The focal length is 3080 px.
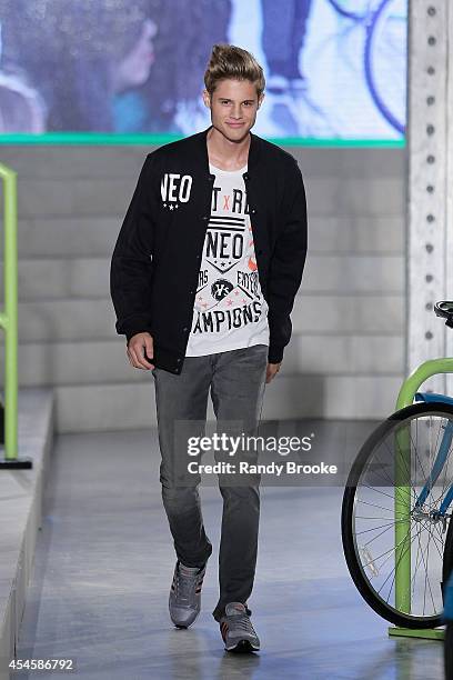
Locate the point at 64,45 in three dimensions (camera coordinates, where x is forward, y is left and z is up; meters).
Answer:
(20.20, 1.06, 1.93)

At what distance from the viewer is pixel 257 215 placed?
707 centimetres

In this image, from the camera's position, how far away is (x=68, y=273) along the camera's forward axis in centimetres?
1556

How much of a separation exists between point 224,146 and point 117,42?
13.3 m

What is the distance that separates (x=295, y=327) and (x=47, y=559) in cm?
659

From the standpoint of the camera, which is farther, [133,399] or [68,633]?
[133,399]

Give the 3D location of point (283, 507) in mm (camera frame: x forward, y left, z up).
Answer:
(11009, -204, -597)

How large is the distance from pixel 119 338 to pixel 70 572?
6.29m

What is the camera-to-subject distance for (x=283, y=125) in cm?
1990

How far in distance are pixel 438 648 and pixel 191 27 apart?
13.5 meters

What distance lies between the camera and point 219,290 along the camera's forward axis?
707 cm

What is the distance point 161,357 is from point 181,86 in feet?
43.7

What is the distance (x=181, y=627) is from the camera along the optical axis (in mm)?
7680

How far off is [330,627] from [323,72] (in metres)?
12.6

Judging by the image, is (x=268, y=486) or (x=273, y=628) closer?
(x=273, y=628)

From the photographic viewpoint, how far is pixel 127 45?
66.8 feet

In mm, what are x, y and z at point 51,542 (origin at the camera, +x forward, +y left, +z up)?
(9767, 554, -642)

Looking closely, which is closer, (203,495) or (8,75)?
(203,495)

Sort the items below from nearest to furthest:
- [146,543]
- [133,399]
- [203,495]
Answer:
[146,543], [203,495], [133,399]

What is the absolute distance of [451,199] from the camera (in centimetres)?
1066

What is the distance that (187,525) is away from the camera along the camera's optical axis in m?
7.43

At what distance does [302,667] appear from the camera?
7.04m

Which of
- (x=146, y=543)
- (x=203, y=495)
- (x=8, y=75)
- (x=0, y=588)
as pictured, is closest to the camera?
(x=0, y=588)
